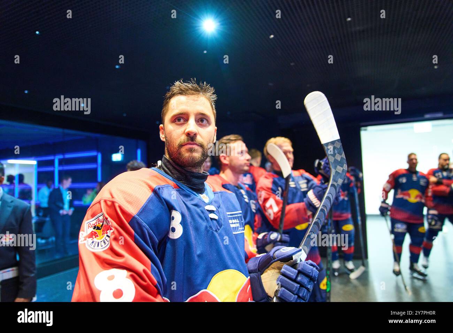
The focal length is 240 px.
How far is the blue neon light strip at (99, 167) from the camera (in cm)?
258.4
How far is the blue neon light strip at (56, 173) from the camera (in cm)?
320.6
